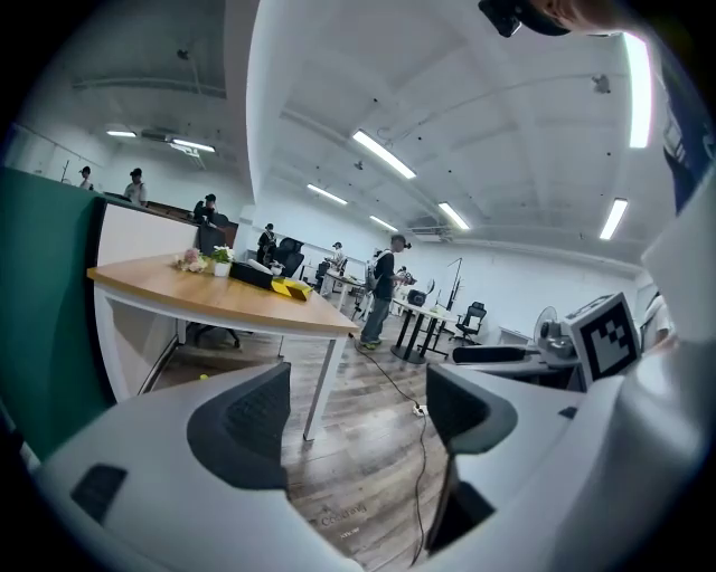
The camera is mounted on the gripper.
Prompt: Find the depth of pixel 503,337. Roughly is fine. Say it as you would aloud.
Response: three hundred thirty-eight centimetres

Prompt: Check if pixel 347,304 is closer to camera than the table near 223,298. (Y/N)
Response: N

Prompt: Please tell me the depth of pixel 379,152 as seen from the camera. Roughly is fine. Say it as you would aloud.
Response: two hundred thirteen centimetres

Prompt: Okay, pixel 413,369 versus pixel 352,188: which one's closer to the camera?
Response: pixel 413,369

